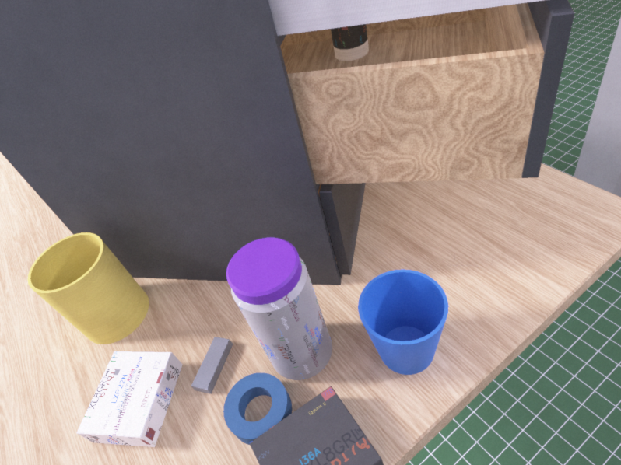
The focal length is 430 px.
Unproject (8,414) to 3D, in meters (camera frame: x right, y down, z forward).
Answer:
(-0.326, 0.197, 0.466)

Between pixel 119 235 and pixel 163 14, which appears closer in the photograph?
pixel 163 14

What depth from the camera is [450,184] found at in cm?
56.6

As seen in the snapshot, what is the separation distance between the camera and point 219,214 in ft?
1.44

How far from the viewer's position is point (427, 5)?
26.8 centimetres

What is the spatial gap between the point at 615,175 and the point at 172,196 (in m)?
1.50

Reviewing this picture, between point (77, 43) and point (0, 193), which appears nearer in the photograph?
point (77, 43)

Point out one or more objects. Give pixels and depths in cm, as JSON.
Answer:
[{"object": "mug", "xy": [93, 295], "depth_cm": 45.2}, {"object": "cup", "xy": [404, 318], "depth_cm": 42.8}, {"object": "block", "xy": [212, 365], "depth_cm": 44.2}, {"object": "jar", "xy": [280, 306], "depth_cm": 33.2}]

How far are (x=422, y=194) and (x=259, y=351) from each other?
287mm

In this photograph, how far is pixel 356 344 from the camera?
0.44 m

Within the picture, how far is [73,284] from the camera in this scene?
432 millimetres

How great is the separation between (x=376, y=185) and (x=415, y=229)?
99mm

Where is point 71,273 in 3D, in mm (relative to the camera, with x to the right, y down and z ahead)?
(-280, 48, 508)

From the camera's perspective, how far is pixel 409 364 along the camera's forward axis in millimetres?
380

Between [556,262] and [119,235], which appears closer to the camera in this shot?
[556,262]

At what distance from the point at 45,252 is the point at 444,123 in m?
0.43

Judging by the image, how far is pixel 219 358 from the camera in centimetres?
44.6

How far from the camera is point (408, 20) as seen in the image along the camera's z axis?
56.0cm
